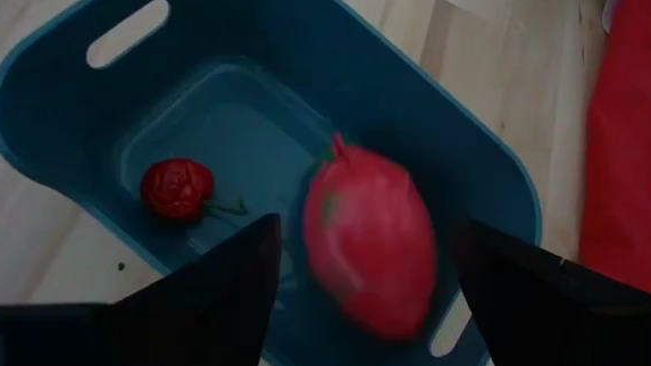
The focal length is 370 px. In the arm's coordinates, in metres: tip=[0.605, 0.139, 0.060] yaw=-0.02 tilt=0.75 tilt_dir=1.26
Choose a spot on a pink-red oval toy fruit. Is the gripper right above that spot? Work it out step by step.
Pink-red oval toy fruit: at (372, 240)
Spot straight below the gripper: (348, 246)
Offset right in the picture ≈ 0.008 m
Offset up in the picture ≈ 0.002 m
Picture right, in the arm's axes = (cos(yaw), sin(yaw)) = (cos(-0.02), sin(-0.02)) = (1.000, -0.020)
Picture up, in the arm's axes = (-sin(yaw), cos(yaw)) = (0.020, 1.000)
Move = offset right × picture right + offset up × picture up = 0.008 × (1.000, -0.020) + 0.002 × (0.020, 1.000) = (0.008, 0.002) m
New position = tip + move = (0.605, 0.139) + (0.008, 0.002) = (0.613, 0.141) m
Distance to move = √(0.008² + 0.002²) = 0.008 m
Lined up (within 0.02 m)? 0.008 < 0.02, so yes
